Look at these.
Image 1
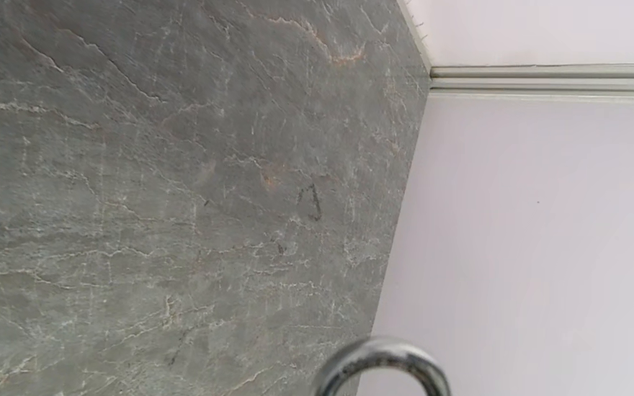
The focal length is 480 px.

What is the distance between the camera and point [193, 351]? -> Roughly 0.395 metres
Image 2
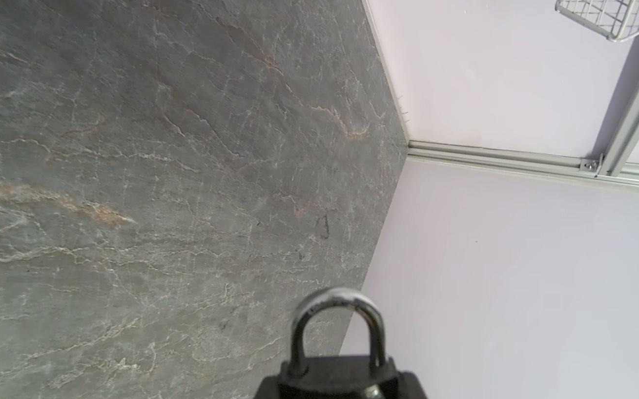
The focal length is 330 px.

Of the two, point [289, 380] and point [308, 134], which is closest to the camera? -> Point [289, 380]
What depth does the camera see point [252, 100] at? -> Roughly 0.350 metres
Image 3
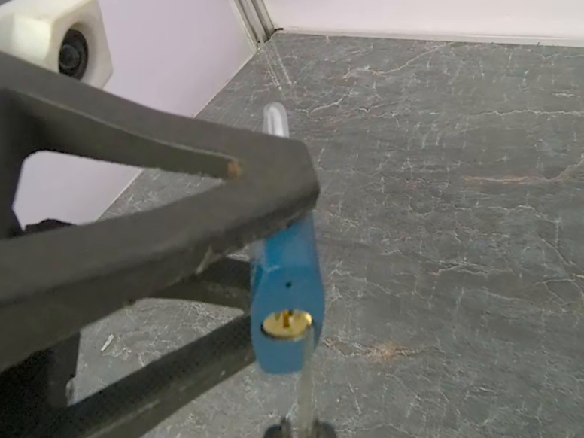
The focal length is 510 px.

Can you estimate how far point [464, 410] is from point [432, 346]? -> Roughly 0.047 metres
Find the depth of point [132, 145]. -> Roughly 0.104 metres
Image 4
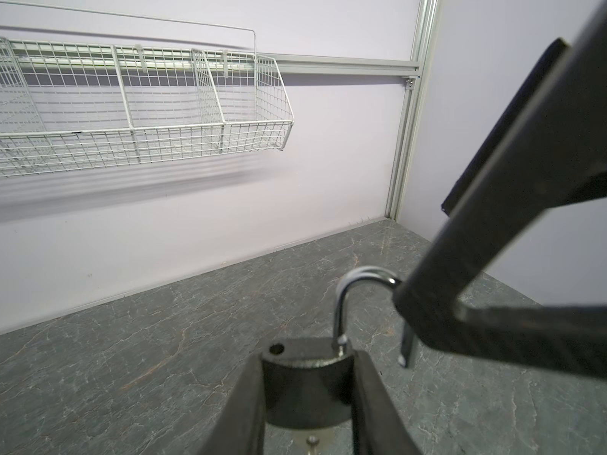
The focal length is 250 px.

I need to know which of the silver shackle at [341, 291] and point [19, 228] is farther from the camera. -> Point [19, 228]
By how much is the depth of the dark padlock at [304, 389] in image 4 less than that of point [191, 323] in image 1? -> 0.308 metres
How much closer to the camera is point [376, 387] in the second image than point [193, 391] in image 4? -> 0.272 metres
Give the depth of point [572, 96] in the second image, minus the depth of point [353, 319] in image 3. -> 0.122 metres
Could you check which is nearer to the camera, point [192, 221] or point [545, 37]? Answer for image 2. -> Point [192, 221]
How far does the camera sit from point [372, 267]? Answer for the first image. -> Roughly 0.662 metres
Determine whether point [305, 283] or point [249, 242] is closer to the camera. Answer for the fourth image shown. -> Point [305, 283]
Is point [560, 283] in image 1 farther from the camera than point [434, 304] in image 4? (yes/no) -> Yes
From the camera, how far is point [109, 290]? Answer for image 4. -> Roughly 0.512 metres
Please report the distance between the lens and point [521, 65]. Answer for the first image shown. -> Roughly 0.744 metres
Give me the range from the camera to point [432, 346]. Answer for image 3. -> Roughly 0.375 metres
